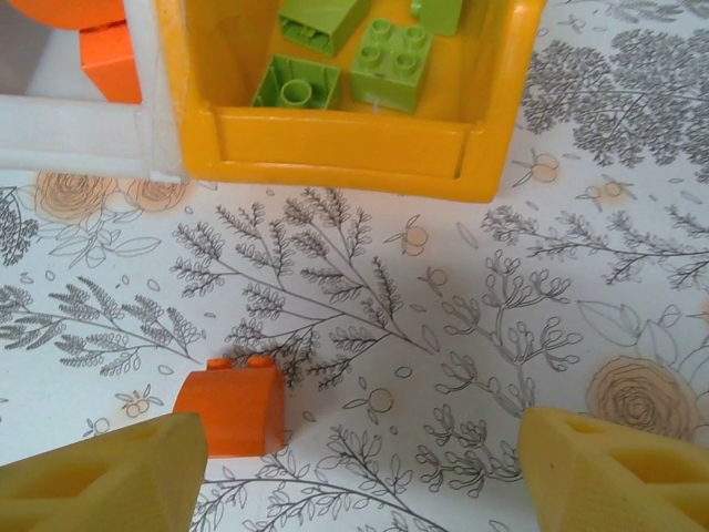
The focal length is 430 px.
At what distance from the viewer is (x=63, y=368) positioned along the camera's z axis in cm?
17.4

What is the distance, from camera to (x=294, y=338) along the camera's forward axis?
6.87 inches

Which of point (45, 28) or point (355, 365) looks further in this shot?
point (45, 28)

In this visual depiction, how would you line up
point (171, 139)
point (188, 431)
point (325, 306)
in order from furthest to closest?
point (325, 306) → point (171, 139) → point (188, 431)

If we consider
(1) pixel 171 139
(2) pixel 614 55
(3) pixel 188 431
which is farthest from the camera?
(2) pixel 614 55

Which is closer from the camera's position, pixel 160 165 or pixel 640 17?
pixel 160 165

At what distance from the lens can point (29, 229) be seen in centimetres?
19.6

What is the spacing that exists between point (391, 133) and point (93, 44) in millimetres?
139

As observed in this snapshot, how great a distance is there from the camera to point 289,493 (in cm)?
15.6

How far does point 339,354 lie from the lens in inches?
6.76

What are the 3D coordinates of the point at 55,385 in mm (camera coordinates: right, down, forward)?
(-122, 48, 172)

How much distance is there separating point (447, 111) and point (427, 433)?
14.3 cm

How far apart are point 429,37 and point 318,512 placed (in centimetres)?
20.2

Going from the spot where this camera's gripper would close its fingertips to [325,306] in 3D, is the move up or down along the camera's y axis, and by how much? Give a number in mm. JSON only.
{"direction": "up", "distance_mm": 19}

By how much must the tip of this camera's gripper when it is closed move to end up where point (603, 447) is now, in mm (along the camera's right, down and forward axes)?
(39, -6, -22)

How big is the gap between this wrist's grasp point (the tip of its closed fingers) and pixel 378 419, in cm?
7.4

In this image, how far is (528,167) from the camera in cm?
19.6

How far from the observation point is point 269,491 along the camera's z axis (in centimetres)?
15.6

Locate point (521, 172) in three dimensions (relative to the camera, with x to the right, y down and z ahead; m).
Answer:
(0.074, -0.042, 0.195)

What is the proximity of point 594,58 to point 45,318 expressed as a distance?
0.283m

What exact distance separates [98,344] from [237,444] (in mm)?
85

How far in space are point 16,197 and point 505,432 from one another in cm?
23.9

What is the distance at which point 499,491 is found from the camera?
15.3 centimetres

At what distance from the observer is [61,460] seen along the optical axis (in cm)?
7.1

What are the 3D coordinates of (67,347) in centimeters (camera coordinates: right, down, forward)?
(-12.0, 3.4, 17.7)

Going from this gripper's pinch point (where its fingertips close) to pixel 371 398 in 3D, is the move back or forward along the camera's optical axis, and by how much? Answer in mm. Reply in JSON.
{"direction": "forward", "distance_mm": 73}
